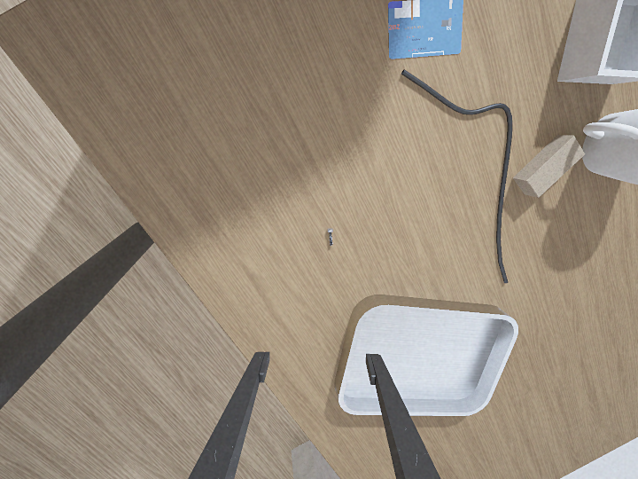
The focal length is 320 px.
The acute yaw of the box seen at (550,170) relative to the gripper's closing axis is 46°.
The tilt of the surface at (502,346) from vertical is 1°.
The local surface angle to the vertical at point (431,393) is 90°.
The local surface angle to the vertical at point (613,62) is 89°.
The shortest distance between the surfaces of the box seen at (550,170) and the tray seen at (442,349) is 17.2cm.
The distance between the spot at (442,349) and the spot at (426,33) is 43.6cm.
